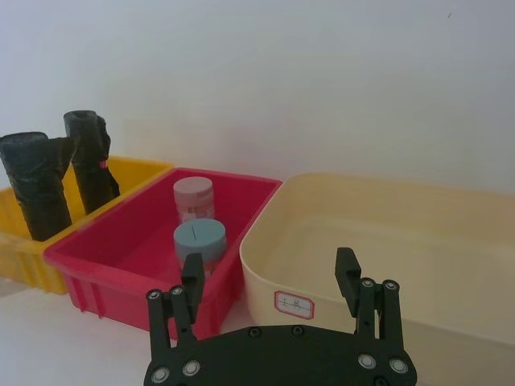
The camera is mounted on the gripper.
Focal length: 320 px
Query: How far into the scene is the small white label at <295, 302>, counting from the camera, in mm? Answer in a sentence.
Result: From the lens, the small white label at <295, 302> is about 242 mm away.
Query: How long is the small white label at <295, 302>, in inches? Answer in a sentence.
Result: Lengthwise, the small white label at <295, 302> comes in at around 1.3 in.
